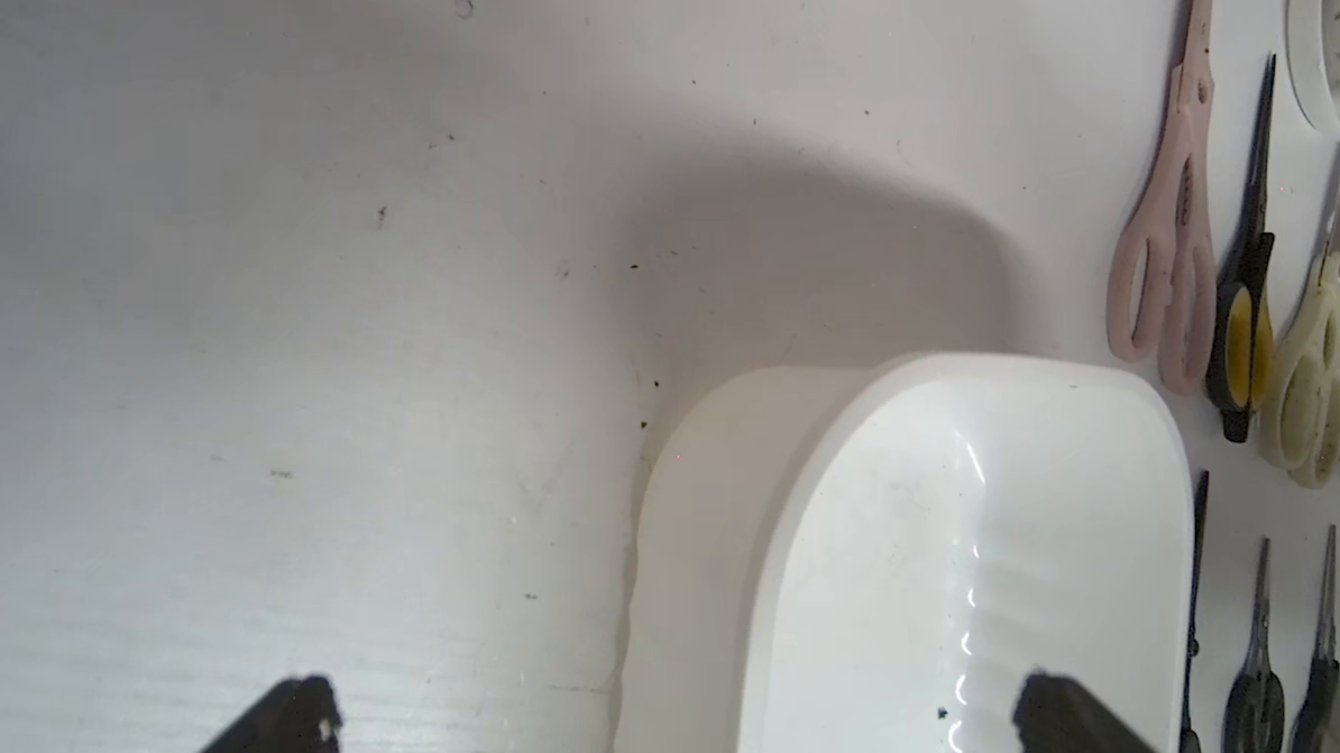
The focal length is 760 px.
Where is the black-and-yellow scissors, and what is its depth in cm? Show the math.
Pixel: (1241, 354)
Edge pixels: (1230, 439), (1273, 99)
Span in pixels = √((1273 - 1230)² + (439 - 99)²) = 343 px
Physical span ≈ 16.2 cm
Depth = focal length · physical span / span in pixels = 760 · 16.2 / 343 = 35.9 cm
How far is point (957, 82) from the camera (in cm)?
25.7
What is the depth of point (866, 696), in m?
0.24
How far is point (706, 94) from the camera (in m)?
0.20
